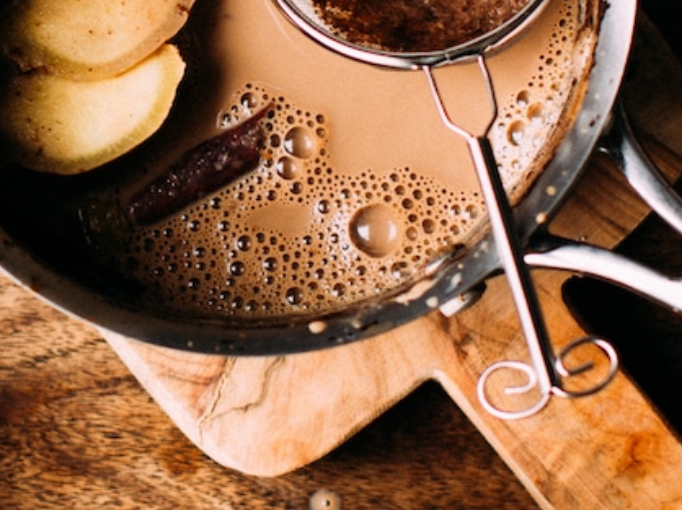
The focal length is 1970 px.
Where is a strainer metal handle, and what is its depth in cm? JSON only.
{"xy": [521, 284], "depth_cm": 41.8}
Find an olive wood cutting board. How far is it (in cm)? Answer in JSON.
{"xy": [359, 378], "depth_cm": 47.6}
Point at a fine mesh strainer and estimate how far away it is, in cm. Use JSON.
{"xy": [460, 13], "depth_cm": 47.8}
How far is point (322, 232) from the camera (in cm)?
47.7
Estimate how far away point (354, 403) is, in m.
0.48
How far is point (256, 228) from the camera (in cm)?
47.6
